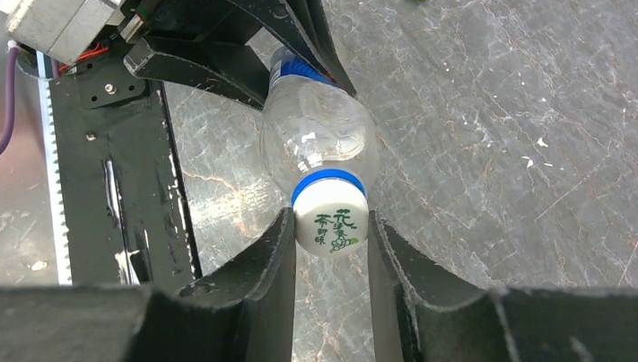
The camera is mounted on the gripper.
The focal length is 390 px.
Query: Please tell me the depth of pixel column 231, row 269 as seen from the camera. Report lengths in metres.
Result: 0.089
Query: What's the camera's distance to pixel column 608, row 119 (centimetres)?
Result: 36.5
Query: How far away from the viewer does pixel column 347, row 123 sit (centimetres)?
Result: 18.6
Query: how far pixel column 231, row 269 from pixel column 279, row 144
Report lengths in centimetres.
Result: 11.0
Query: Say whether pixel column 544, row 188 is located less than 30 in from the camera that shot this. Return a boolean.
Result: True
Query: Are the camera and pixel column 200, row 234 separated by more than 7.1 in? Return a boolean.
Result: True
